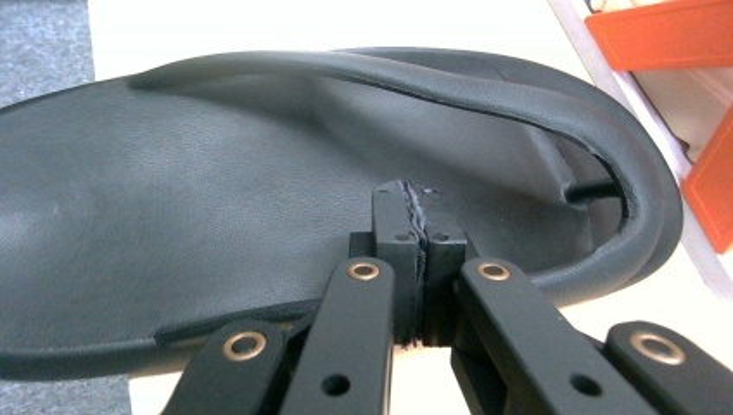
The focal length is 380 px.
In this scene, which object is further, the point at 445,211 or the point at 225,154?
the point at 225,154

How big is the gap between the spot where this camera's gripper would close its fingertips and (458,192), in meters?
0.061

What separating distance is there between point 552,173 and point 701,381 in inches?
5.35

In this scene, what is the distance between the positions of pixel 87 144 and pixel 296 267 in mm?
81

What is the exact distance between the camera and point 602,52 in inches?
8.20

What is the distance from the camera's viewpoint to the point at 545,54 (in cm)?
21.4

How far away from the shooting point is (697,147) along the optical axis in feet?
0.633

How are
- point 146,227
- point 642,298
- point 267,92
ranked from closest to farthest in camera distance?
point 146,227 < point 267,92 < point 642,298

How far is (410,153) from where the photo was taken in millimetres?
164

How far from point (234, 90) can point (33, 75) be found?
2.895 feet

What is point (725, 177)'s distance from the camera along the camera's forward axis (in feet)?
0.555

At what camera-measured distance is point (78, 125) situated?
126 millimetres

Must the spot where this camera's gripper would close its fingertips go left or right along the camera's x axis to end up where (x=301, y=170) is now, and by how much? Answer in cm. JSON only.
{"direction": "left", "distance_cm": 3.5}

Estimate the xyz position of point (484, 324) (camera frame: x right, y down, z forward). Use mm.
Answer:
(20, 20, 64)

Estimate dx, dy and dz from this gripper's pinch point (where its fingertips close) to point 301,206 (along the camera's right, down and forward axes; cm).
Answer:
(-3.4, -0.2, 3.0)

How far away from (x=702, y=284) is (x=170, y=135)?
25.3 centimetres

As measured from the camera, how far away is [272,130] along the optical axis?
15.0 cm

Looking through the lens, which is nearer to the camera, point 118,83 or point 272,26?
point 118,83

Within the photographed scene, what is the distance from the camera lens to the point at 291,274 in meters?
0.129

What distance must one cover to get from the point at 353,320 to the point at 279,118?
0.112 metres

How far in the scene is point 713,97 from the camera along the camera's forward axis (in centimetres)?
17.9

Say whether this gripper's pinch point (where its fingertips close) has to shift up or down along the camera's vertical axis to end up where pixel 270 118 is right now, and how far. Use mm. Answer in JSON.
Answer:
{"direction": "up", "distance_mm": 38}

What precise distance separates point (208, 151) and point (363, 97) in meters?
0.068

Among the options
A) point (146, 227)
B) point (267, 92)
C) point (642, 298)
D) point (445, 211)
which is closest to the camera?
point (445, 211)

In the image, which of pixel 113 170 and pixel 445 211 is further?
pixel 113 170

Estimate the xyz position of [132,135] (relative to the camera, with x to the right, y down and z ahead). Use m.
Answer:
(-0.083, -0.025, 0.132)

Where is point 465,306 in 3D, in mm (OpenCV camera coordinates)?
(19, 19, 73)
